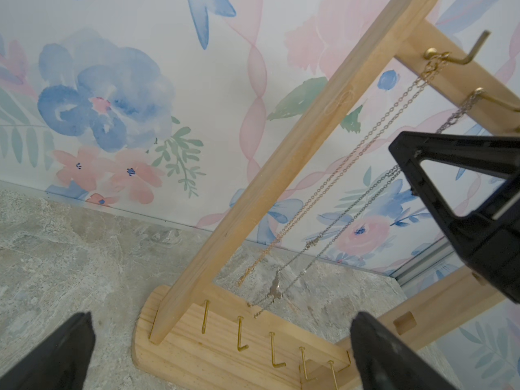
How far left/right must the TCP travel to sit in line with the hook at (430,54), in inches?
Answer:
It comes to 4.6 in to the right.
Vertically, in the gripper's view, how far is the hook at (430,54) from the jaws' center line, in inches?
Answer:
Jog 2.8 in up.
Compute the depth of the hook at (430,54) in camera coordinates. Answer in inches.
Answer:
Roughly 6.1 in from the viewpoint.
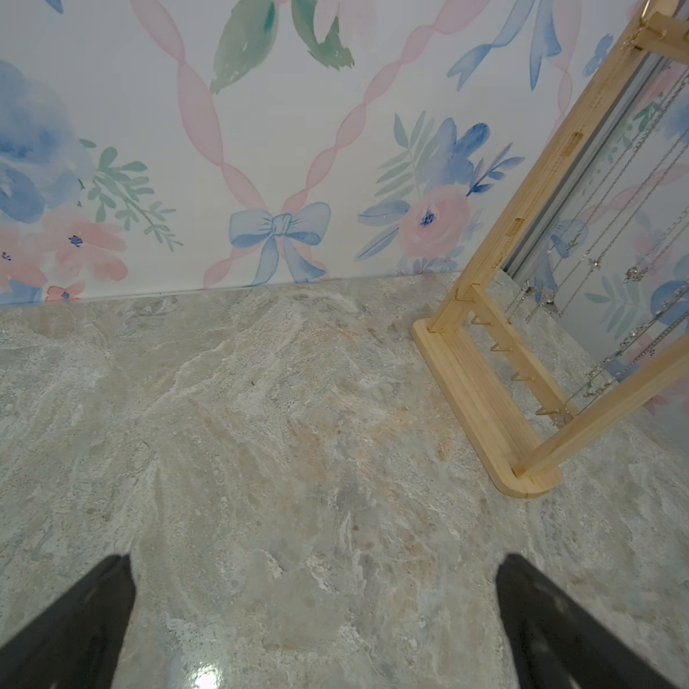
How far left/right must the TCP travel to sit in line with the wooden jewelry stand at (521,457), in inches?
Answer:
It comes to 9.1 in to the right.
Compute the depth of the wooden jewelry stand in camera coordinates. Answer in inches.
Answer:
Roughly 17.0 in from the viewpoint.
